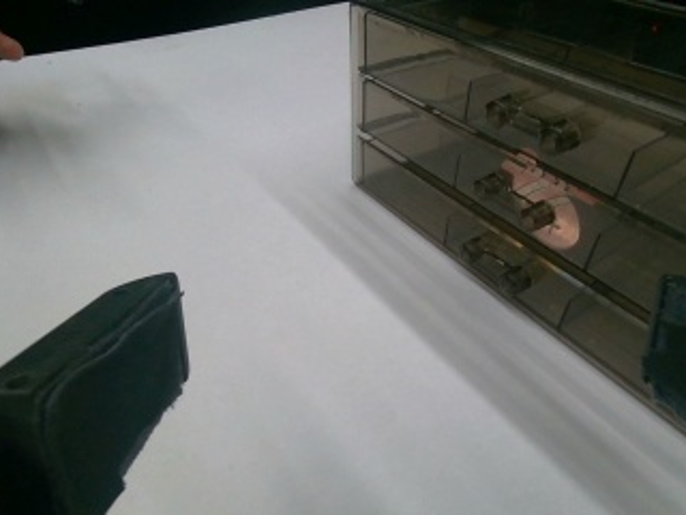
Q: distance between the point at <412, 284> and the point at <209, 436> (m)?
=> 0.112
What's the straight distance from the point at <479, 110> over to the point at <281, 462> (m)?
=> 0.154
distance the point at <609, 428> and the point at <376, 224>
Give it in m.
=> 0.151
